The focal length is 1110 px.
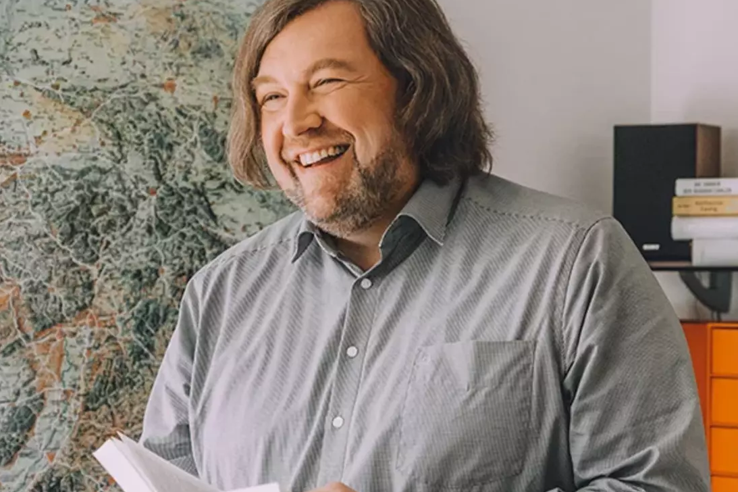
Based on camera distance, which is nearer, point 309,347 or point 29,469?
point 309,347

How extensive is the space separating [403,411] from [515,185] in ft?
1.34

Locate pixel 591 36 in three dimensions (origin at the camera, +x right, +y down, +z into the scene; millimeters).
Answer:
(585, -551, 2922)

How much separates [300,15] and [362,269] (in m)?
0.40

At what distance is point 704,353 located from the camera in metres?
2.44

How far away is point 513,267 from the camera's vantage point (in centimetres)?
152

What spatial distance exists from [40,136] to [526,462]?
139 centimetres

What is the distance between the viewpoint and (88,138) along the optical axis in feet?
7.87

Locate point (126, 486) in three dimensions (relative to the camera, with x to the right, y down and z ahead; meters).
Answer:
(-0.28, 0.28, 1.28)

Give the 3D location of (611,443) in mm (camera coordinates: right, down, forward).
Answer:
(302, 246, 1383)

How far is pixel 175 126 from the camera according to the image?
8.14 feet

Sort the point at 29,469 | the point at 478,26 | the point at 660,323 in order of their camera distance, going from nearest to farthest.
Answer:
the point at 660,323
the point at 29,469
the point at 478,26

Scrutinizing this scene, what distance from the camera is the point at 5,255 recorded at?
2330 mm

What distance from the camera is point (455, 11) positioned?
111 inches

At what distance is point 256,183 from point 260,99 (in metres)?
0.28

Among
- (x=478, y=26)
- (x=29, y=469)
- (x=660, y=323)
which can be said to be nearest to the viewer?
(x=660, y=323)

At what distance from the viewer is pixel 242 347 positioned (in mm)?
1697

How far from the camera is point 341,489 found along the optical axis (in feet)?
4.33

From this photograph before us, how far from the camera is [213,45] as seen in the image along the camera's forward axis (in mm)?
2521

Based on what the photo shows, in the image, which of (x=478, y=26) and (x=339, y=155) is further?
(x=478, y=26)

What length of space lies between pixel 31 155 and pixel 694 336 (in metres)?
1.49

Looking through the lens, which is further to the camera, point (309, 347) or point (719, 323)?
point (719, 323)

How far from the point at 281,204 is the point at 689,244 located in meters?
0.95
